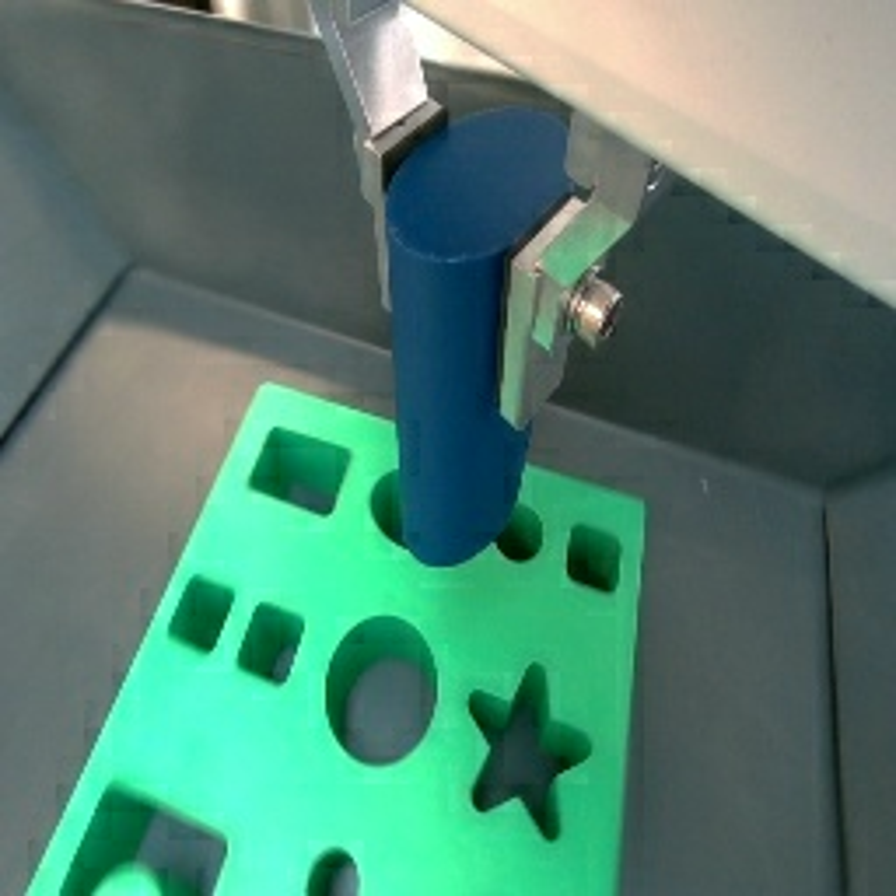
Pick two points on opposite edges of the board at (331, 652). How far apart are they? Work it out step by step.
True size ≈ 23.5 cm
Opposite edges: (146, 639), (632, 675)
Size in the image = √((632 − 146)² + (675 − 639)²) = 487 px
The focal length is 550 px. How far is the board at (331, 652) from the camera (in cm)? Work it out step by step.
Distance = focal length × true size / size in the image = 550 × 23.5 / 487 = 26.5 cm
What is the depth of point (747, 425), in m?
0.342
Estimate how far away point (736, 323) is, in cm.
30.7
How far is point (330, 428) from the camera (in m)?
0.320
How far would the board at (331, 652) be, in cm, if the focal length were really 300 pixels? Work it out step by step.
Distance = focal length × true size / size in the image = 300 × 23.5 / 487 = 14.5 cm
